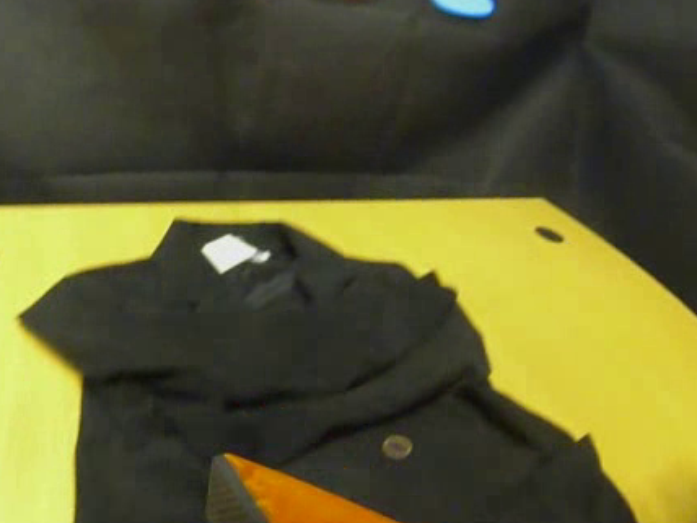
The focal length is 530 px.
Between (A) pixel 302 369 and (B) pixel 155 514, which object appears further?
(A) pixel 302 369

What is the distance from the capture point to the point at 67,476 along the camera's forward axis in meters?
0.244

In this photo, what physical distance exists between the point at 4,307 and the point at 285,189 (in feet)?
1.924

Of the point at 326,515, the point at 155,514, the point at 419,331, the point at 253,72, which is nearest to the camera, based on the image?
the point at 326,515

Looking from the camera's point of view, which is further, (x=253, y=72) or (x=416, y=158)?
(x=416, y=158)

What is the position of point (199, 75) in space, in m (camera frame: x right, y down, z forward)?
(-0.202, -0.312, 0.699)

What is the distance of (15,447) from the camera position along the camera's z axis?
24.5 centimetres

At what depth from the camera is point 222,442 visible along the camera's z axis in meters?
0.290

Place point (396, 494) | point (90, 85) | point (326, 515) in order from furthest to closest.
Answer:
point (90, 85), point (396, 494), point (326, 515)

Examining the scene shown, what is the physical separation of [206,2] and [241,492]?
2.386 ft

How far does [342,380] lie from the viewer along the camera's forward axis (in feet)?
1.156

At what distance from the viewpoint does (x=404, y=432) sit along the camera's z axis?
0.347 m

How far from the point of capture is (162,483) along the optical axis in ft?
0.842

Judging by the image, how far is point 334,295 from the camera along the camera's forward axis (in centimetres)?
45.2

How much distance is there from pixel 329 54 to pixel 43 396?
70.3 centimetres

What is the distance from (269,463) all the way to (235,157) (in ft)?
2.050

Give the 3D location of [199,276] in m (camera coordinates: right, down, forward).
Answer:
(-0.135, 0.015, 0.457)

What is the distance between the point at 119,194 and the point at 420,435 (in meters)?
0.631

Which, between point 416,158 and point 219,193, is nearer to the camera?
point 219,193

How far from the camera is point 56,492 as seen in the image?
0.758 feet

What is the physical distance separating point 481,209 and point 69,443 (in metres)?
0.717

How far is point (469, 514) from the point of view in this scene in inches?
11.69

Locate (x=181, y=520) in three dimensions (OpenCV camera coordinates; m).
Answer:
(-0.072, 0.161, 0.241)
